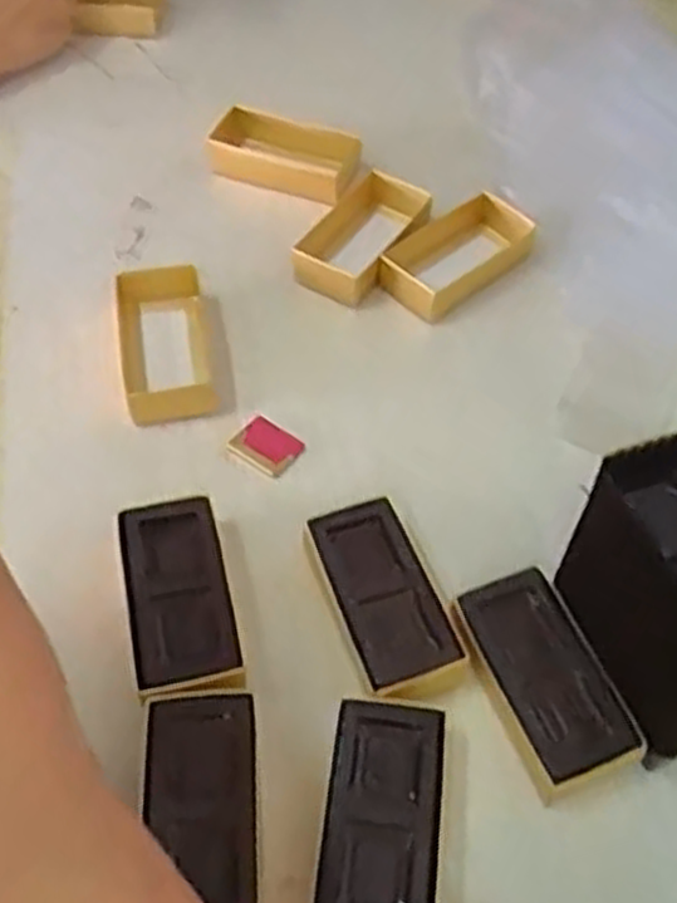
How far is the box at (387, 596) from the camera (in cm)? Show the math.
Endpoints: (343, 508), (430, 694)
True span ≈ 11.6 cm
Span in the image = sqrt((430 - 343)^2 + (694 - 508)^2) = 205 px
Focal length ≈ 970 px
Distance = focal length * true span / span in the image = 970 * 11.6 / 205 = 54.9 cm
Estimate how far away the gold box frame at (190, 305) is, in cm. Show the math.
Endpoints: (155, 268), (174, 421)
True span ≈ 10.6 cm
Span in the image = sqrt((174 - 155)^2 + (421 - 268)^2) = 154 px
Distance = focal length * true span / span in the image = 970 * 10.6 / 154 = 66.8 cm
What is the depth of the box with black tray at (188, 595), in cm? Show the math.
Endpoints: (162, 502), (194, 687)
True span ≈ 10.5 cm
Span in the image = sqrt((194 - 162)^2 + (687 - 502)^2) = 188 px
Distance = focal length * true span / span in the image = 970 * 10.5 / 188 = 54.2 cm
